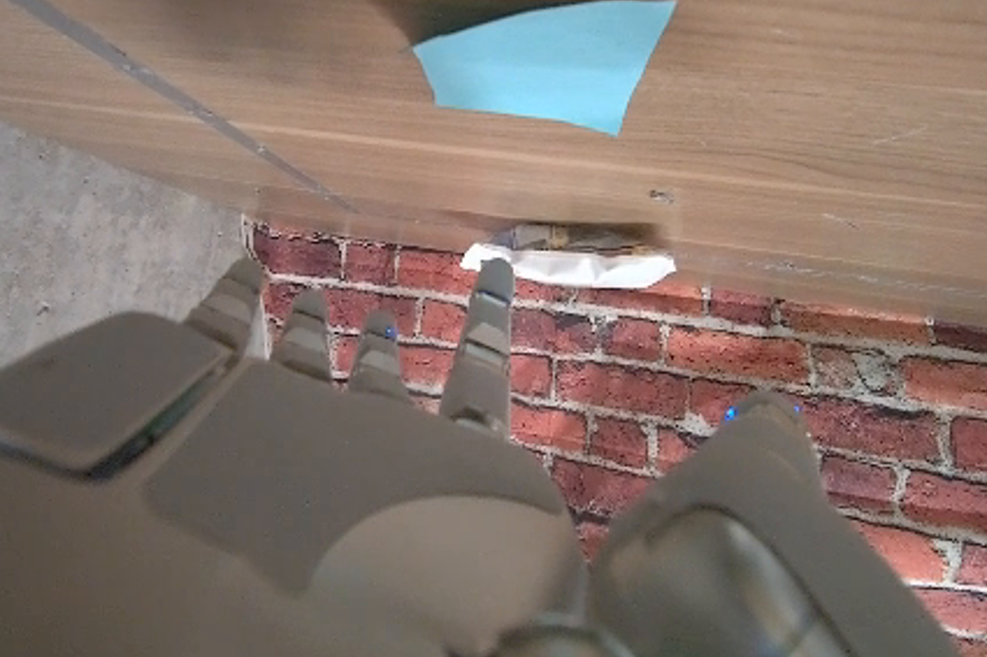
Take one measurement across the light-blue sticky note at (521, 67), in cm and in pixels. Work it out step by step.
True size: about 7.2 cm
Edge pixels: (423, 67), (644, 67)
Size in pixels = 644 - 423 = 221 px
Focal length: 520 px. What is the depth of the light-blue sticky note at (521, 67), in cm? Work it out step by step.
Depth = focal length * true size / size in pixels = 520 * 7.2 / 221 = 16.9 cm
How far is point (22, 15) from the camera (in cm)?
20.3
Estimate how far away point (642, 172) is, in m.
0.268
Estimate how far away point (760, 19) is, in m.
0.132
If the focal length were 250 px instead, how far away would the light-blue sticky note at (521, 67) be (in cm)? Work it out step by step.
Depth = focal length * true size / size in pixels = 250 * 7.2 / 221 = 8.1 cm
